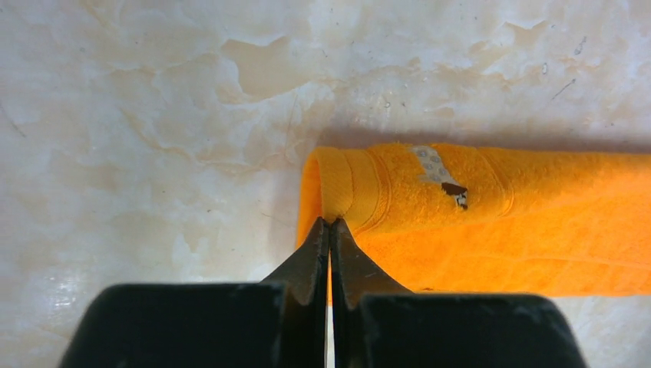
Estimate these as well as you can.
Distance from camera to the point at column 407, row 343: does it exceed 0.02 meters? yep
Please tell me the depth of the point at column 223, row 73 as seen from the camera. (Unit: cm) 15.8 centimeters, roughly.
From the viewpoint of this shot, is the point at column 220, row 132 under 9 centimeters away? nope
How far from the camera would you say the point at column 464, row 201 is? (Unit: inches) Roughly 6.7 inches from the viewpoint.
